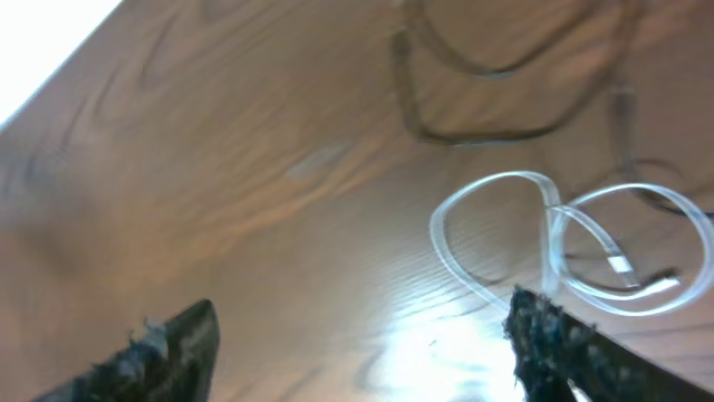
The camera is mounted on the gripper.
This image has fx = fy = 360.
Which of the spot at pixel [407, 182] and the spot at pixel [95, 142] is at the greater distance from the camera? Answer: The spot at pixel [95, 142].
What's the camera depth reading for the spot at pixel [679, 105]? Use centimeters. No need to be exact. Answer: 28cm.
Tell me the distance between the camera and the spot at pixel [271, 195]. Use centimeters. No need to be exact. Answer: 43cm.
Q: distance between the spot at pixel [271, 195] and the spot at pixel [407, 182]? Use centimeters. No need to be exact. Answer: 17cm.
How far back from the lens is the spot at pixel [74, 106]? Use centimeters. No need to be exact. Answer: 54cm.
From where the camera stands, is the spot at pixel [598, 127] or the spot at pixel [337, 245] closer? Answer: The spot at pixel [598, 127].
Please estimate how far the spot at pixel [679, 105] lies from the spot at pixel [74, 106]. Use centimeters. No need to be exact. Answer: 72cm.
